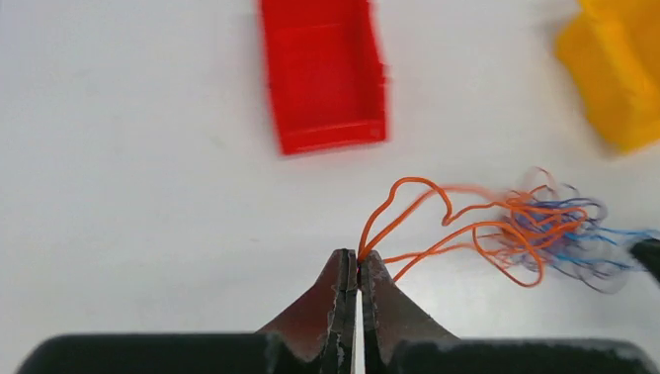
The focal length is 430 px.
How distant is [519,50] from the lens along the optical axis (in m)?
0.529

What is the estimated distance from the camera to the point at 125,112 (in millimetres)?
536

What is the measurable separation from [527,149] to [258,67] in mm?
339

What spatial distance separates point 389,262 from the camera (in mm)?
471

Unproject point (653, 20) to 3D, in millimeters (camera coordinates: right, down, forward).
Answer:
(396, -205, 501)

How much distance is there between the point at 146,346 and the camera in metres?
0.035

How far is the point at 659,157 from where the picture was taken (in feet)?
1.591

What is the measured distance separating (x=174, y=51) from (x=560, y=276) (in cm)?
53.0

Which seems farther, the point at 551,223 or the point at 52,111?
the point at 52,111

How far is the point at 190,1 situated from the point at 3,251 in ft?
1.203

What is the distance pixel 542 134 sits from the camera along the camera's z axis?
500 mm

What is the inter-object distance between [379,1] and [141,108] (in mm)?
322

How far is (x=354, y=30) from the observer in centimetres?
53.2

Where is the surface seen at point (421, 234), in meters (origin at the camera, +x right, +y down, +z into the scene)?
(0.103, 0.054, 0.477)

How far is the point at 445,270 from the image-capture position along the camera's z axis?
1.528 ft

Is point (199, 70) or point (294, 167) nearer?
point (294, 167)

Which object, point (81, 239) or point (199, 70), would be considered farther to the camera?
point (199, 70)

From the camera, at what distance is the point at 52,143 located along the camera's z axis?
53.2 cm

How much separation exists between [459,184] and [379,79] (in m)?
0.150

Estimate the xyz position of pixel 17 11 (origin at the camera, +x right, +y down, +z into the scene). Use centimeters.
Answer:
(-39.3, -22.0, 58.2)

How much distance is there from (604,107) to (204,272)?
1.634 feet
